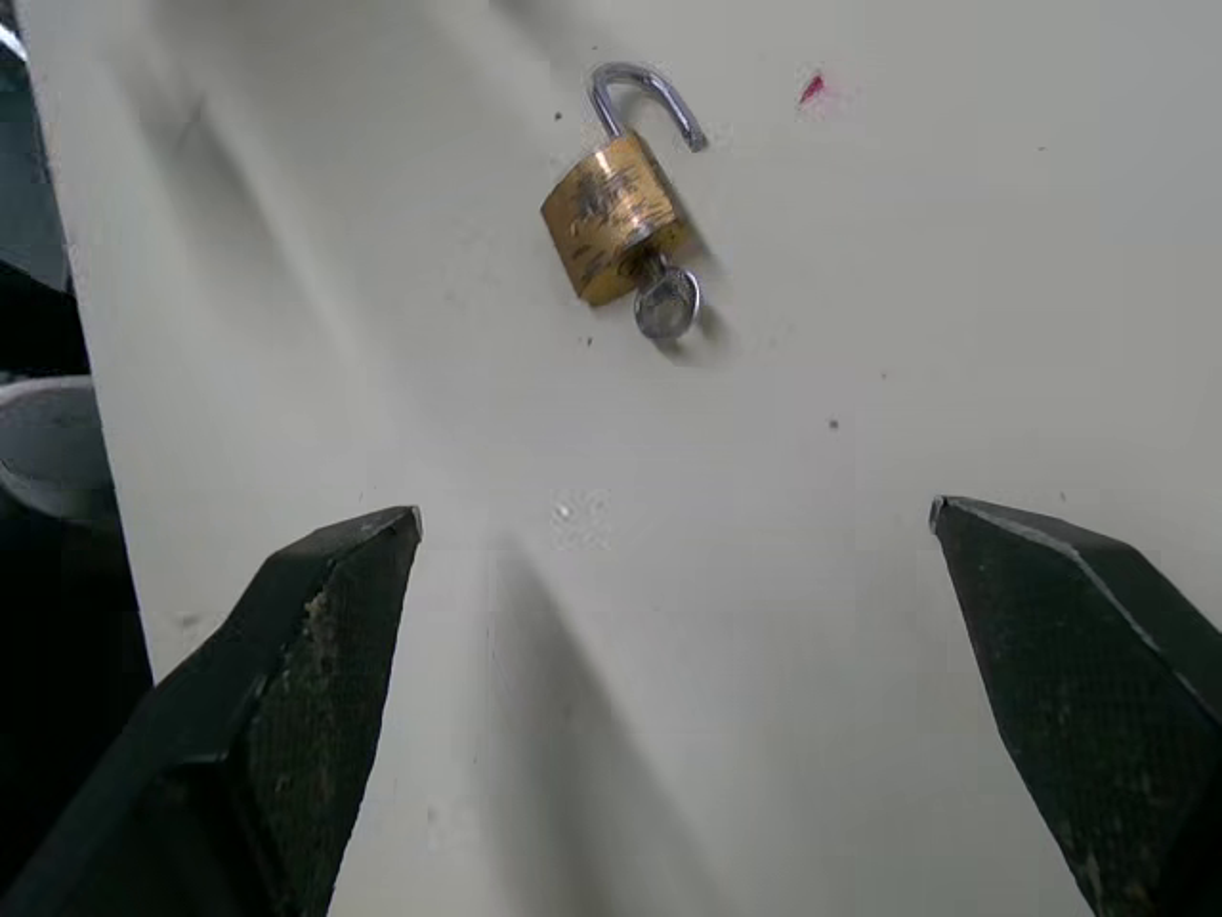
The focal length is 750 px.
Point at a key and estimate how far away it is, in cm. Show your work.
Location: (665, 302)
Edges: (660, 340), (676, 267)
Span in pixels = √((676 - 660)² + (340 - 267)²) = 75 px
True span ≈ 1.3 cm
Distance from the camera = focal length × true span / span in pixels = 750 × 1.3 / 75 = 13.0 cm
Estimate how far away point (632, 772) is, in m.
0.115
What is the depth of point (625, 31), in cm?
15.9
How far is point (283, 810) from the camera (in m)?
0.062
